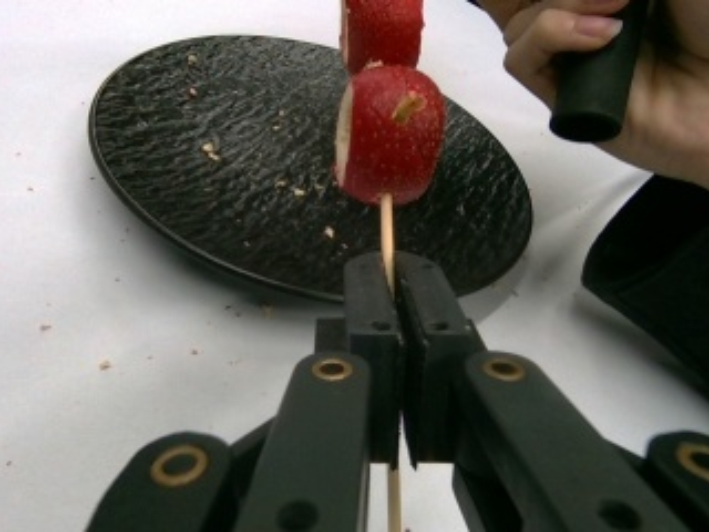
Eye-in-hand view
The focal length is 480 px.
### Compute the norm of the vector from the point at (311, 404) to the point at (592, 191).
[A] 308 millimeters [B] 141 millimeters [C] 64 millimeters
A

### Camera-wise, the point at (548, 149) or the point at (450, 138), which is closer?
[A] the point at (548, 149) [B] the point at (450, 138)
B

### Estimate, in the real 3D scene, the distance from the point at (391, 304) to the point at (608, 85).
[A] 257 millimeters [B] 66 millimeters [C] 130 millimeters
C

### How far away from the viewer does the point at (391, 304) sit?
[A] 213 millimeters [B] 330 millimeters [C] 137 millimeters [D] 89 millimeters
D

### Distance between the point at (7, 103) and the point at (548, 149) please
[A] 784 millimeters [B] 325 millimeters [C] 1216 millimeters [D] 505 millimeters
B

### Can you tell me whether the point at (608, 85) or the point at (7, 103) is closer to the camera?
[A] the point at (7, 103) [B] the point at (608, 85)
B

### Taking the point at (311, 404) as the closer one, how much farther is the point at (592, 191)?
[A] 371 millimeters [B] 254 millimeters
B

